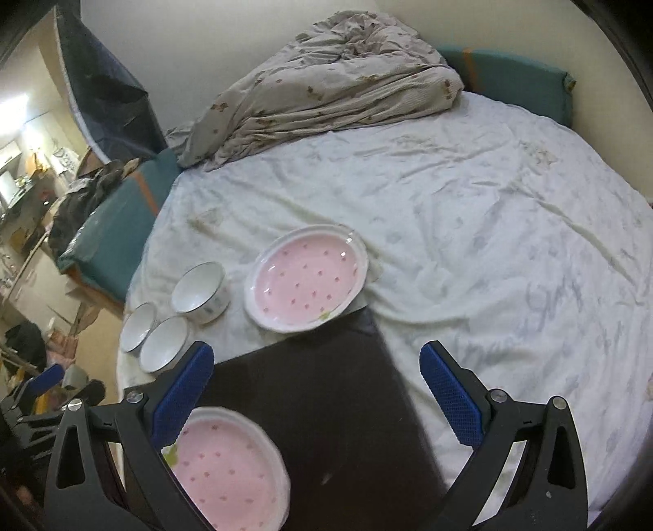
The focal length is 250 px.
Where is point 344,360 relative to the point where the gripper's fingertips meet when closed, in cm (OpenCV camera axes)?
(3.3, 7.0, 16.0)

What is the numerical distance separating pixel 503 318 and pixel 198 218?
2.254ft

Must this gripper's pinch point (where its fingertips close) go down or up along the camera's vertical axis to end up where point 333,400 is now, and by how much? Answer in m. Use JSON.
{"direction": "down", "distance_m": 0.110}

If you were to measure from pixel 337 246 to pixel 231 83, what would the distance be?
1328mm

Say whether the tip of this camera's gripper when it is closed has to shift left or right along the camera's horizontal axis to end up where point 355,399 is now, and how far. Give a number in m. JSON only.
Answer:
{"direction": "right", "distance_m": 0.043}

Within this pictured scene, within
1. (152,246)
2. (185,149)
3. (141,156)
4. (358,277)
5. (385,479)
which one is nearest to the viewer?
(385,479)

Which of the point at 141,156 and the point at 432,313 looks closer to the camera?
the point at 432,313

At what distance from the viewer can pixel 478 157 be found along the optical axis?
0.431 metres

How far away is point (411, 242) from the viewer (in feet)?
1.141

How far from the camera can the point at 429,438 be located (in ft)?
0.651

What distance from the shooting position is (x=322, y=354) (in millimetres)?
304

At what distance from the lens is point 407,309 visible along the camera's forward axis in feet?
0.951

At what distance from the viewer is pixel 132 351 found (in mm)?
338

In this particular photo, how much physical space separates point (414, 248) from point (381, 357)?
0.528ft

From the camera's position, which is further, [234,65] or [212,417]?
[234,65]

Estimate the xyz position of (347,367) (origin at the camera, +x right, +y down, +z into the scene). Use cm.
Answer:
(3.7, 11.3, 28.2)

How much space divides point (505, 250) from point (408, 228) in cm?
15.6

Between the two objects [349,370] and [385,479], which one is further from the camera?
[349,370]

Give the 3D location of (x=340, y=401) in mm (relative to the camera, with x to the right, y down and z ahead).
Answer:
(27, 146, 258)

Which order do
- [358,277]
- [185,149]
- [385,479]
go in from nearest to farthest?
[385,479], [358,277], [185,149]

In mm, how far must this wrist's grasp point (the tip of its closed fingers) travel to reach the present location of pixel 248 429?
178

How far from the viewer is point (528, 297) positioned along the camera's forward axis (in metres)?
0.226

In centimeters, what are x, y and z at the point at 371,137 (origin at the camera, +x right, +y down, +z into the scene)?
(15.7, -38.4, 63.3)

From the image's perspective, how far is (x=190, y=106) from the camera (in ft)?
3.524

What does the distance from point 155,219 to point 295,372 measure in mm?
794

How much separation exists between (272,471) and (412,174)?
0.537 metres

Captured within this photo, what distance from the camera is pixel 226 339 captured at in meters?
0.365
